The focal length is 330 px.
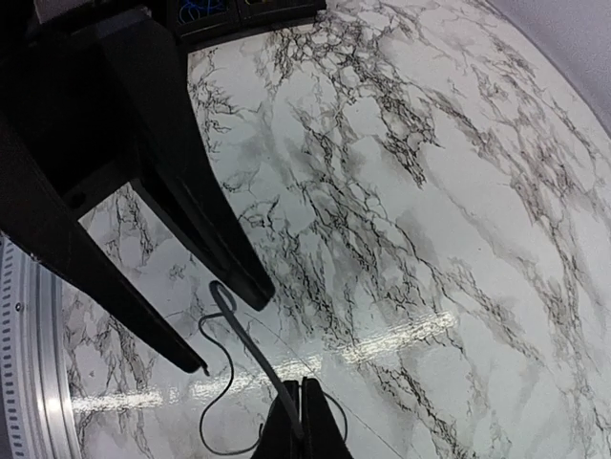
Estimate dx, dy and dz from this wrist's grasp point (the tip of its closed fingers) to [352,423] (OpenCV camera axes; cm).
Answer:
(4.1, 9.6, 12.4)

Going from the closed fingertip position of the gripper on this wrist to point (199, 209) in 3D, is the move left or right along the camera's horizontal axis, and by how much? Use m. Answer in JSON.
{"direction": "left", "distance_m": 0.024}

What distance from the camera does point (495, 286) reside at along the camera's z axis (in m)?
0.246

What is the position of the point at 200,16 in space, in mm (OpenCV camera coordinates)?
(-151, -326, 425)

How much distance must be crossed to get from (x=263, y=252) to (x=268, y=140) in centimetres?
12.2

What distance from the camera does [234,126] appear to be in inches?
13.55

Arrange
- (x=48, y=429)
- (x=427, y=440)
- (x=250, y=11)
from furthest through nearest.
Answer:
(x=250, y=11) → (x=48, y=429) → (x=427, y=440)

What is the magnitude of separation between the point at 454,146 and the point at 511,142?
0.074 meters

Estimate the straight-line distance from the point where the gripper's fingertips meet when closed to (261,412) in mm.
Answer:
165

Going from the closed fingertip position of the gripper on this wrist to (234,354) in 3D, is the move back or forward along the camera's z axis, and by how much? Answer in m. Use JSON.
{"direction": "forward", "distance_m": 0.155}

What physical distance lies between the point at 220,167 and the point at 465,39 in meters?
0.387

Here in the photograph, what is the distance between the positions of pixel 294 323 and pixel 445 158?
0.701 ft

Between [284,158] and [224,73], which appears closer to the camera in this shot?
[284,158]

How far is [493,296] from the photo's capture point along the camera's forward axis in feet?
0.796

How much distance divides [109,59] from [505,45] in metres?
0.524

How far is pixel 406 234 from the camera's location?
274 mm

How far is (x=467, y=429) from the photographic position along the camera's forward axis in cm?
20.2

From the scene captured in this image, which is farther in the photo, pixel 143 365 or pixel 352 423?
pixel 143 365

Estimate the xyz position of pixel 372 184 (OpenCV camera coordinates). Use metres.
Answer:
(0.070, -0.040, 0.298)

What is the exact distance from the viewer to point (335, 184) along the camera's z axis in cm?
30.1

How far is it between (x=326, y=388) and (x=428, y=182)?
0.203 m

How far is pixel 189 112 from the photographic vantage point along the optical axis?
0.073 meters

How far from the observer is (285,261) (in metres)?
0.276

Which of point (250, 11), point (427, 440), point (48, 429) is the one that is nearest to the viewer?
point (427, 440)

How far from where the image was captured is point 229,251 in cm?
7.9

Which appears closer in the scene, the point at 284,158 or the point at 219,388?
the point at 219,388

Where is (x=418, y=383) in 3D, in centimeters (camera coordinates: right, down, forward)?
(9.4, 12.1, 22.4)
